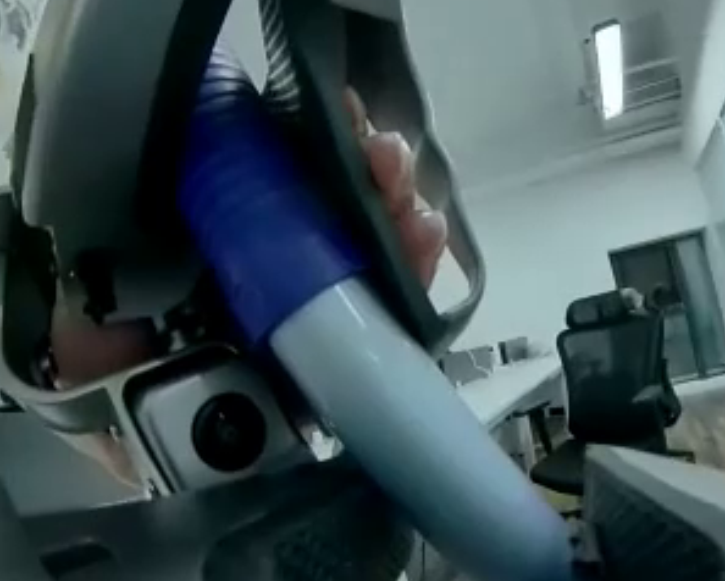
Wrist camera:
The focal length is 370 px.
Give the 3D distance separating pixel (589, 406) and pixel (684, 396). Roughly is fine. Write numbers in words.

Nine feet.

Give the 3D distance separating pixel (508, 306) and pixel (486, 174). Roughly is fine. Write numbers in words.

Six feet.

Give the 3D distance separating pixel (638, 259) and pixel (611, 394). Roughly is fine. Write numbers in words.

Ten feet.

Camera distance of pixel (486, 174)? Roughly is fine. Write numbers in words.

Fifteen feet.

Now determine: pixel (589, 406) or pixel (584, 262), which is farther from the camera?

Pixel (584, 262).

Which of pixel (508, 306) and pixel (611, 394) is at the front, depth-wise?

Pixel (611, 394).

